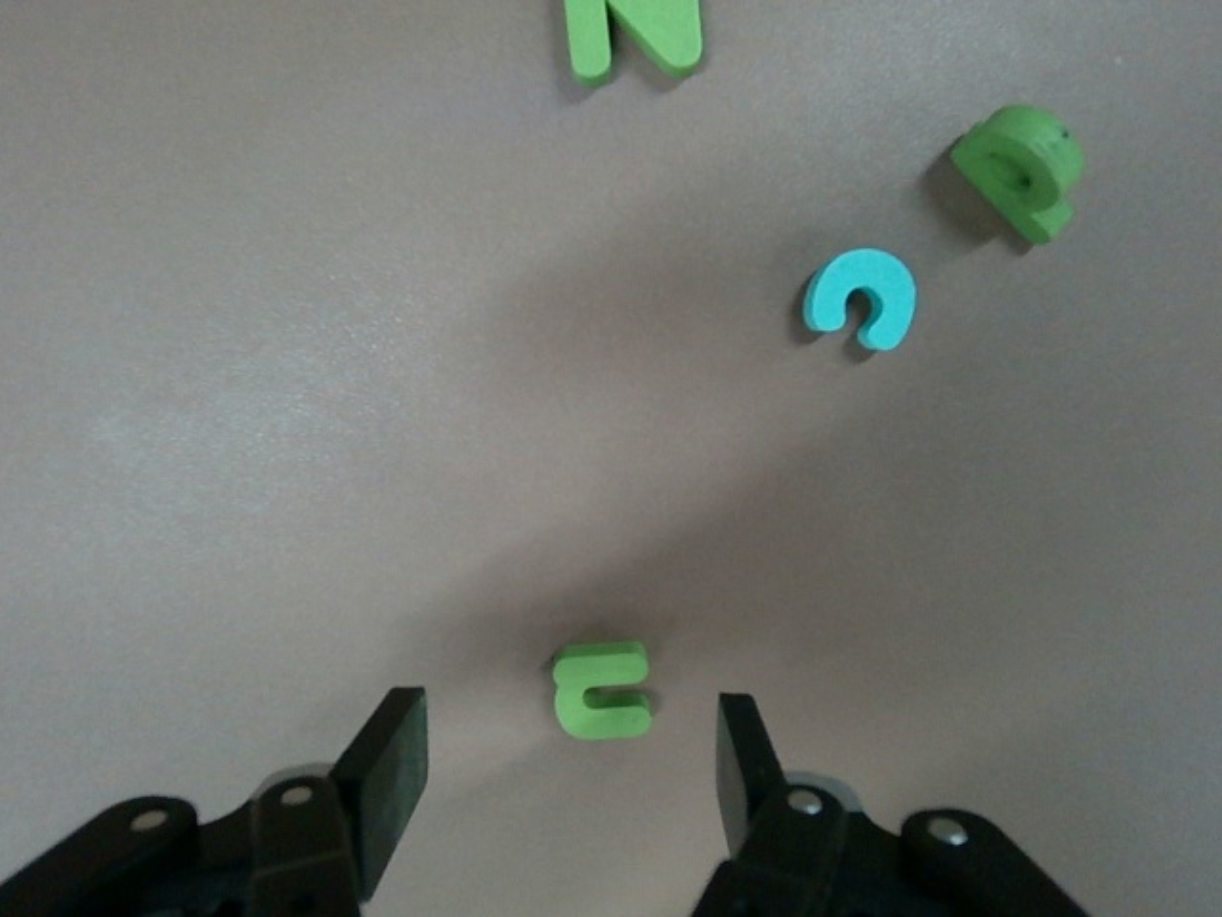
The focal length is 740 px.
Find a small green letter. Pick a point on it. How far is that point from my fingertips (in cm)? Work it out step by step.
Where the fingertips would meet: pixel (570, 746), depth ≈ 16.4 cm
Small green letter: pixel (592, 711), depth ≈ 19.0 cm
Ahead = object depth - fingertip depth = 19.0 - 16.4 = 2.6 cm
Right of the fingertips ≈ 0.4 cm
Down from the fingertips ≈ 0.1 cm
Distance = √(ahead² + right² + down²) = √(2.6² + 0.4² + 0.1²) = 2.6 cm
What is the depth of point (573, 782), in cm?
20.1
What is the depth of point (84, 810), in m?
0.20
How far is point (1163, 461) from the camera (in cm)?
19.4
